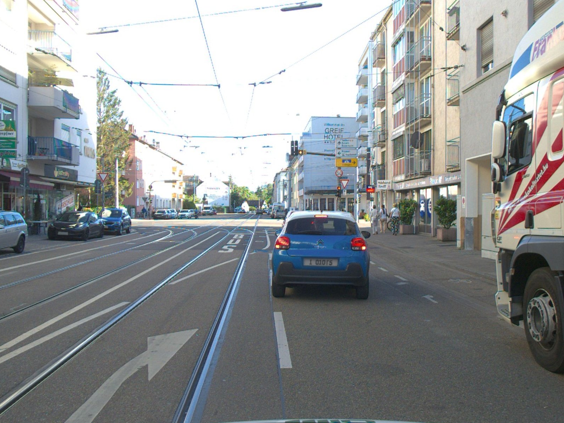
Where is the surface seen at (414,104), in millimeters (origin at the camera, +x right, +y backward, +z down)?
(6978, -29818, -5392)

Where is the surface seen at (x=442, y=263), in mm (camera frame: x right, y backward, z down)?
(4564, -16080, 1417)

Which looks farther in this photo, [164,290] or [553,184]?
[164,290]

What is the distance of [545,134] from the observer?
18.5 feet

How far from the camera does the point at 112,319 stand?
7914mm

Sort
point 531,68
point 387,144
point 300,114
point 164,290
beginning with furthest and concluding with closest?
1. point 300,114
2. point 387,144
3. point 164,290
4. point 531,68

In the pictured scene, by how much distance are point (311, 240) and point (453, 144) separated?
667 inches

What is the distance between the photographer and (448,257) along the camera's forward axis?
17304 mm

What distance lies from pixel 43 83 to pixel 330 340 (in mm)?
33900

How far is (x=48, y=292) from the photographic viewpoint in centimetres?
1065

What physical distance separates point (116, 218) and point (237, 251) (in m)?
17.3

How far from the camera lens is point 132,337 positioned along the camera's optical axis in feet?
22.1

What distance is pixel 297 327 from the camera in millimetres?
7362

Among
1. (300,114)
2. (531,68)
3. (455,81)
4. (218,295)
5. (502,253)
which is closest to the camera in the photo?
(531,68)

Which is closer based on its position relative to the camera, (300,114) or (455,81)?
(455,81)

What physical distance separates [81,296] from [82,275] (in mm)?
3407

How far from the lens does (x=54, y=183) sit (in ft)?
127

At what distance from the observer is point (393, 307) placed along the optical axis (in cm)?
881

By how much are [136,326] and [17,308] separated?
2673 mm

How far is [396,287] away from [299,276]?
3.03 meters

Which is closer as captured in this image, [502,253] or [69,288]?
[502,253]

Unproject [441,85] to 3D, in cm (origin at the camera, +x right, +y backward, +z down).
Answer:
(776, -2740, -585)

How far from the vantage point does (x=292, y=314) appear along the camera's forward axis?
323 inches
